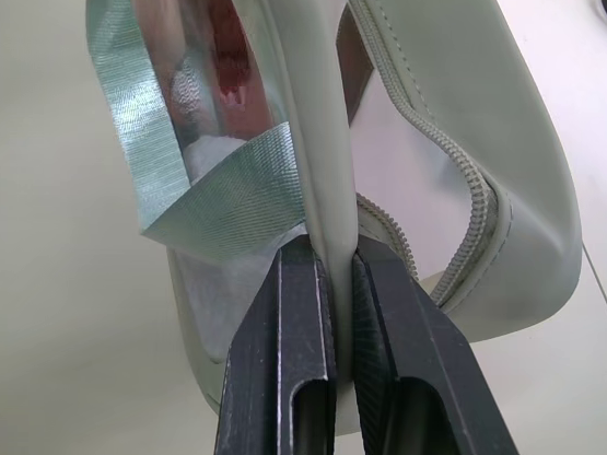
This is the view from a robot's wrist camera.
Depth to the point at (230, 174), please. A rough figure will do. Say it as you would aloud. ten centimetres
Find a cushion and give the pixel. not found
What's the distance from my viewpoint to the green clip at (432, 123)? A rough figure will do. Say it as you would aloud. not in this picture
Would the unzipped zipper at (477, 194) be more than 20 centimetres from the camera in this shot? no
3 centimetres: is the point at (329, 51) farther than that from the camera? yes
